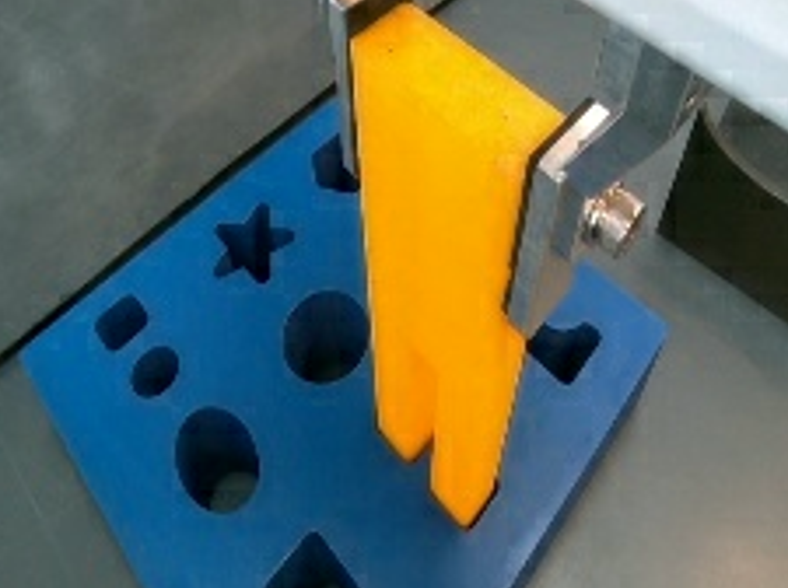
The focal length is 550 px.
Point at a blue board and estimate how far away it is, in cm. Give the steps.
Location: (229, 358)
Endpoints: (80, 304), (519, 579)
Size in pixels = √((519 − 80)² + (579 − 304)²) = 518 px
True size ≈ 23.3 cm
Depth = focal length × true size ÷ size in pixels = 550 × 23.3 ÷ 518 = 24.7 cm
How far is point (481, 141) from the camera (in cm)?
11.7
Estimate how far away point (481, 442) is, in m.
0.183
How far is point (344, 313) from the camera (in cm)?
28.6
